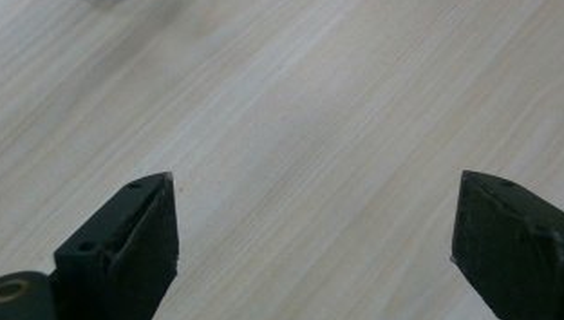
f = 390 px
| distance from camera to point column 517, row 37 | 23.2 cm |
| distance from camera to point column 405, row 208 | 20.3 cm |
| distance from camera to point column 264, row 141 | 21.0 cm |
